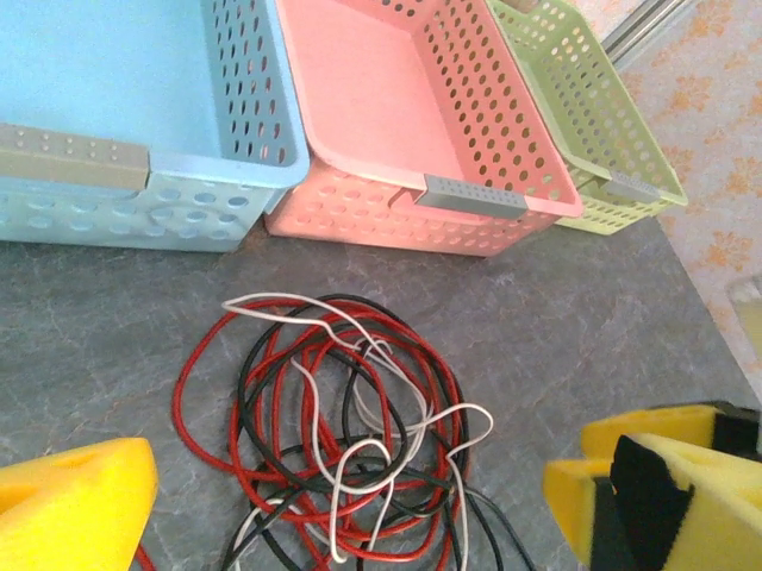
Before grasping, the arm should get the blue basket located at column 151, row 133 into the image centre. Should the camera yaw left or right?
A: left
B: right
A
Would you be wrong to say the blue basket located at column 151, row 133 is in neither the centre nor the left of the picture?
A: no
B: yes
B
